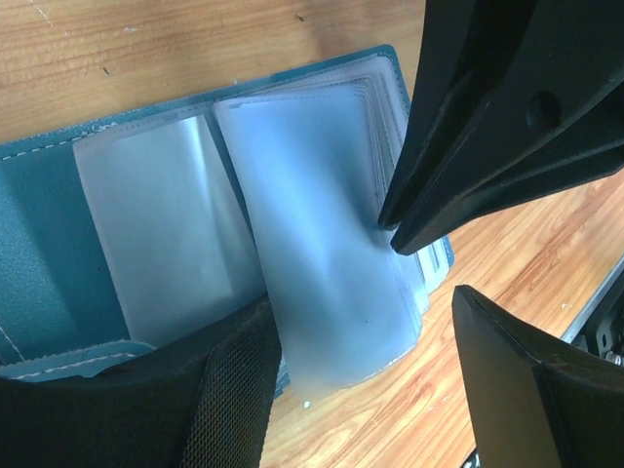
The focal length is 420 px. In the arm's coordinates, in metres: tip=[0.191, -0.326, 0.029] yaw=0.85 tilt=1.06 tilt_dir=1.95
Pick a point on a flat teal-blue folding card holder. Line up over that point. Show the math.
Flat teal-blue folding card holder: at (7, 234)
Where the gripper would land: (367, 290)
Gap right in the image ≈ -0.099 m
Gap up in the image ≈ 0.017 m
Image right, in the arm's axes = (cos(yaw), sin(yaw)) = (cos(0.85), sin(0.85)) = (0.660, 0.751)
Image up, in the arm's axes = (-sin(yaw), cos(yaw)) = (-0.751, 0.660)
Move = gap right × image right + gap up × image up = -0.099 × (0.660, 0.751) + 0.017 × (-0.751, 0.660) = (-0.078, -0.063) m
Goal = tip + move = (0.191, -0.326) + (-0.078, -0.063) = (0.113, -0.389) m
Distance to move = √((-0.078)² + (-0.063)²) = 0.100 m
Already lined up (within 0.02 m)? 0.100 ≥ 0.02, so no
